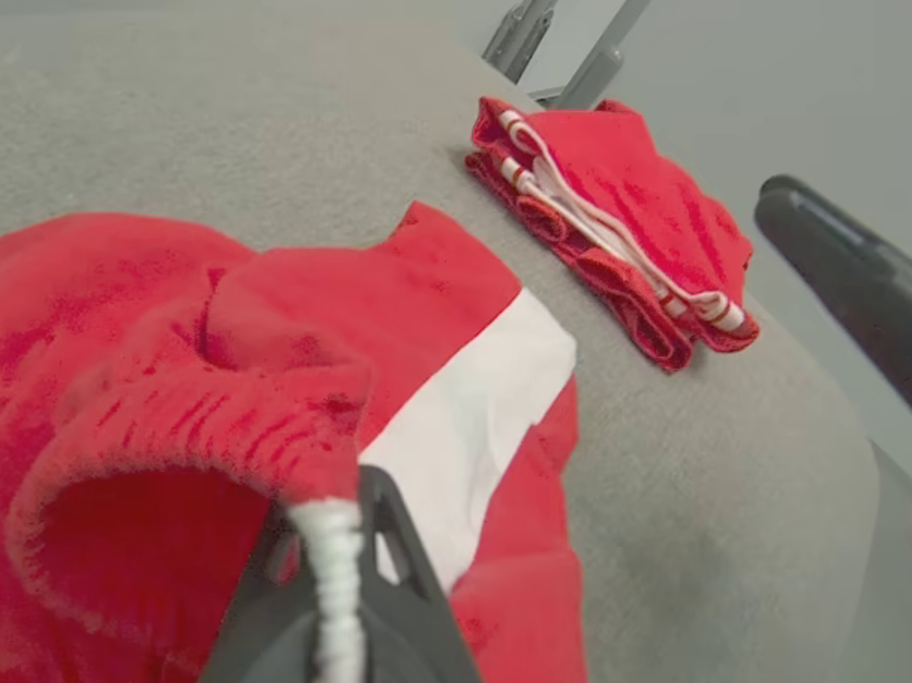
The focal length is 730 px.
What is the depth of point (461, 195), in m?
0.390
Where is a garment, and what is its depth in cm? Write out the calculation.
Position in the image: (613, 205)
Opposite edges: (529, 116), (748, 345)
Span in the image = sqrt((748 - 529)^2 + (345 - 116)^2) = 317 px
Actual span: about 17.8 cm
Distance from the camera = focal length * actual span / span in the image = 730 * 17.8 / 317 = 41.0 cm
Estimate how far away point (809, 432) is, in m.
0.410
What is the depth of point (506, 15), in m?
1.112
